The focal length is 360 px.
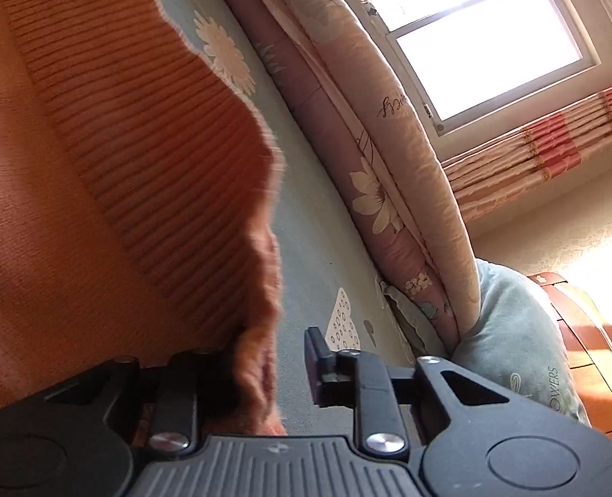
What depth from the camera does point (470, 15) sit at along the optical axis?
1.814 metres

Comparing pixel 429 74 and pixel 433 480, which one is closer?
pixel 433 480

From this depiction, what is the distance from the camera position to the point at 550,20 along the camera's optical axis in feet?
5.445

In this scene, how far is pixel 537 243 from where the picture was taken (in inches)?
69.58

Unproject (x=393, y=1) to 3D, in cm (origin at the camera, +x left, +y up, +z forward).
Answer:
(-58.5, 155.6, 188.5)

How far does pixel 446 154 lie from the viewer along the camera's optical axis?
2.074 metres

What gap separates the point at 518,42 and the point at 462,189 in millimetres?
1109

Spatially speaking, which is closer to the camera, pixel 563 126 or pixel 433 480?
pixel 433 480

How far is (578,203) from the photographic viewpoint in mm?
1826

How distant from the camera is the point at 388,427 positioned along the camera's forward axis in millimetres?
64

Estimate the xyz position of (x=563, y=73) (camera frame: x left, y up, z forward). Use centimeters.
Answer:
(-169.2, 112.0, 173.2)

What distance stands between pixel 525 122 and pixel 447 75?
0.571 meters

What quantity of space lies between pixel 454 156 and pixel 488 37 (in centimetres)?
84.7

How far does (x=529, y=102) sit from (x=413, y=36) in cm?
83.8

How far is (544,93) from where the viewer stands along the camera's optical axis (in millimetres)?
1797

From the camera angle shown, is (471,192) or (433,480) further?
(471,192)

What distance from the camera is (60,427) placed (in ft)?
0.170
